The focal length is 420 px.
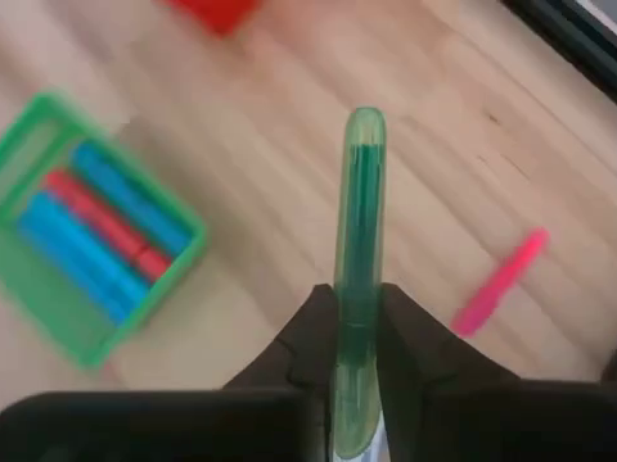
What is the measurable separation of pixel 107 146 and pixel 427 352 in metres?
0.290

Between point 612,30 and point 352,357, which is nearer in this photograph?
point 352,357

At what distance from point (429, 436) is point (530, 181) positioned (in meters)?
0.260

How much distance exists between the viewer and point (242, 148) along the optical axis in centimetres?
30.6

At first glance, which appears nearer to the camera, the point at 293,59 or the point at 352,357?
the point at 352,357

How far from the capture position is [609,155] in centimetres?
27.2

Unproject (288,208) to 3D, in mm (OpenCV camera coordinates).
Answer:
(-14, -16, 296)

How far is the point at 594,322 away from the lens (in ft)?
0.858

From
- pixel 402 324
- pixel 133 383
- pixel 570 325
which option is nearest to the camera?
pixel 402 324

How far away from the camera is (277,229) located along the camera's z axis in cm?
29.6

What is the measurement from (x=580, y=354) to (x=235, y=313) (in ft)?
0.745

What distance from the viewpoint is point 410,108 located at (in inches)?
11.55

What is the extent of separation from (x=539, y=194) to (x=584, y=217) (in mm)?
32

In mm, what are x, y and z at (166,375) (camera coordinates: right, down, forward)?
(-101, 103, 294)

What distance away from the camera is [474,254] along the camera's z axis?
0.276 meters

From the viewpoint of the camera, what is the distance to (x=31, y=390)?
30.6 cm

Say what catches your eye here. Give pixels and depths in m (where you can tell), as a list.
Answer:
- green marker [363,193]
- pink marker [501,282]: 0.267 m

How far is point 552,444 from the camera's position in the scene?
3.6cm
